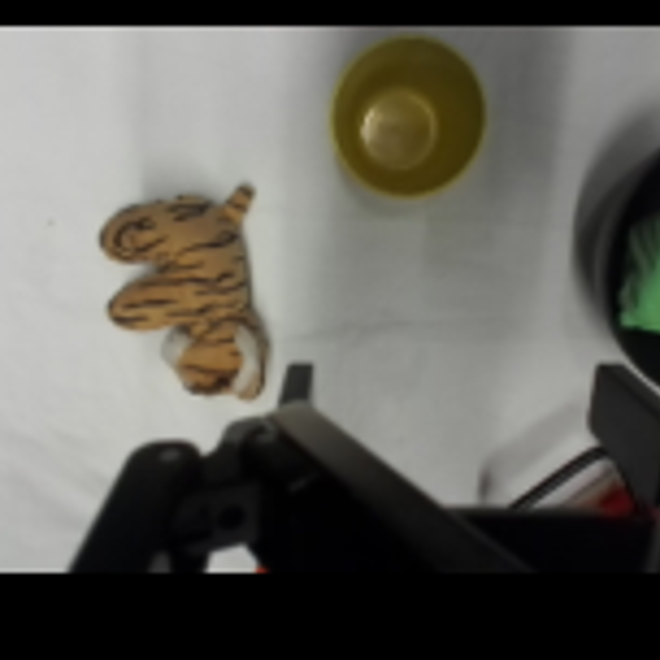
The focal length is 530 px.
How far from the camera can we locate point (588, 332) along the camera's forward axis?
14.42 inches

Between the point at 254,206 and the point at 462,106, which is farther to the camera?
the point at 254,206

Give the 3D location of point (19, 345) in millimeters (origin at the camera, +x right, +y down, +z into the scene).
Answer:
(-223, 11, 387)

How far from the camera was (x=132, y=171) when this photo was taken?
0.35 m

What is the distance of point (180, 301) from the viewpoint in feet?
1.07

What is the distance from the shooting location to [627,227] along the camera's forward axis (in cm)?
32.3

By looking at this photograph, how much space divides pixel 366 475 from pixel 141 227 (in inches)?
11.39

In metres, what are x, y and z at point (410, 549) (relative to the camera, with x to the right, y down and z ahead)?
(0.012, 0.032, 0.078)

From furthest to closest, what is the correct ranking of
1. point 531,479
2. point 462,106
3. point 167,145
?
point 531,479
point 167,145
point 462,106

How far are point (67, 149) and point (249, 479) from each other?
1.072 feet

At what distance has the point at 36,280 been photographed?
0.37 m

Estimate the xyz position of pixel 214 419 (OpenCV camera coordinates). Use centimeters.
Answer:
(-8.5, 6.6, 39.6)

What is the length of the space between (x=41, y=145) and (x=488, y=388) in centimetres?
35.0

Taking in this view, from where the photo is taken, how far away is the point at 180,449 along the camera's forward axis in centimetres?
10.6

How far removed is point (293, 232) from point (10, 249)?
0.644 ft

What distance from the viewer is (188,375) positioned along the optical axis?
13.06 inches

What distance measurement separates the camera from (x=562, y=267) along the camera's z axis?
0.35 m

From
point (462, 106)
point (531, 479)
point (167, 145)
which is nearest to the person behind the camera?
point (462, 106)

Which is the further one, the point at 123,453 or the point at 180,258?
the point at 123,453

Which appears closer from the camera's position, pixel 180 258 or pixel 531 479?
pixel 180 258

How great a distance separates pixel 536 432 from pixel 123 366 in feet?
1.00

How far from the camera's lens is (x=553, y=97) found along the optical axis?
0.33m

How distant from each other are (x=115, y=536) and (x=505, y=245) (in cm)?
32.2
